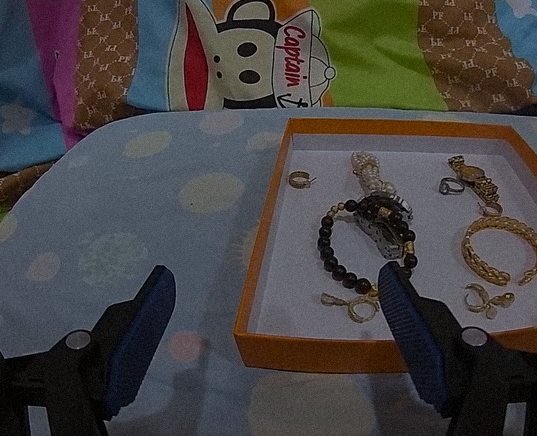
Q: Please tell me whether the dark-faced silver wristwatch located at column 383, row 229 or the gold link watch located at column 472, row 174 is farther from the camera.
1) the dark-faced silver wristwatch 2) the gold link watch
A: 2)
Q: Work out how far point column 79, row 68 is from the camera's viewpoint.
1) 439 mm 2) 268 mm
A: 1)
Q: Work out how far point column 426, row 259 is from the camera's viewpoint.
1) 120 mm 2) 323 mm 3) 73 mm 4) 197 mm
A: 4)
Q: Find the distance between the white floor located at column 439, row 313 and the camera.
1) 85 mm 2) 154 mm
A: 1)
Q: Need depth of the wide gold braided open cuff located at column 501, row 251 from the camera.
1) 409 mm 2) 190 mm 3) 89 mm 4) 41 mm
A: 2)
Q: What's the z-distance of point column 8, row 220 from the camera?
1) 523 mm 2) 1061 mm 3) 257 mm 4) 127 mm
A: 3)
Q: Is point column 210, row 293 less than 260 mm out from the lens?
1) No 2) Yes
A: 2)
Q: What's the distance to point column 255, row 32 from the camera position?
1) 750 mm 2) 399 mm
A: 2)
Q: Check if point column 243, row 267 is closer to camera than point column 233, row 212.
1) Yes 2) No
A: 1)
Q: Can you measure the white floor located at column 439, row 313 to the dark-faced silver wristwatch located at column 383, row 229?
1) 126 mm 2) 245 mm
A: 1)
